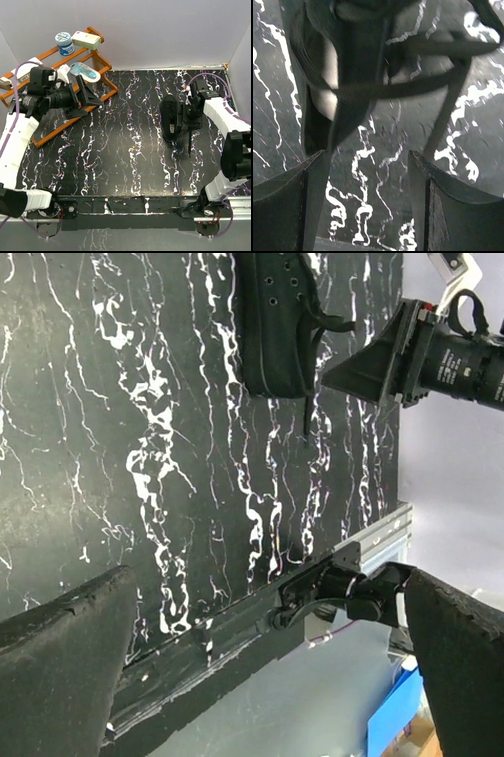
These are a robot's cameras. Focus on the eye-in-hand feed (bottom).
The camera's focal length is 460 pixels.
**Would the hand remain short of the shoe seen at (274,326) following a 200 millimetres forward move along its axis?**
Yes

